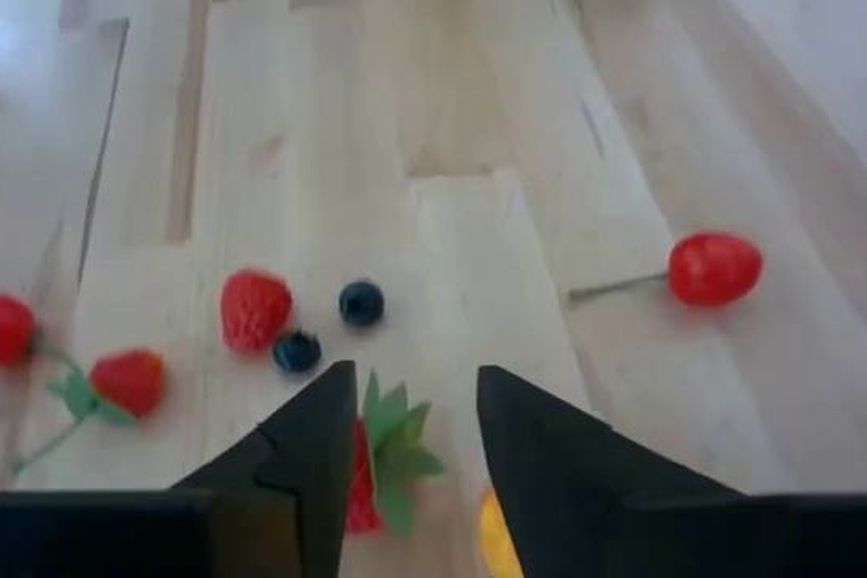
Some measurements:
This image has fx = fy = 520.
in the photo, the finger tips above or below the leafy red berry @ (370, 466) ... Above
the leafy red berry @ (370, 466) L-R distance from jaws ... 1.0 cm left
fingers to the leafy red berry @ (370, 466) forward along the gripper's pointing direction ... 2.3 cm
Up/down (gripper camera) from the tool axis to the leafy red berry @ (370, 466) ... Down
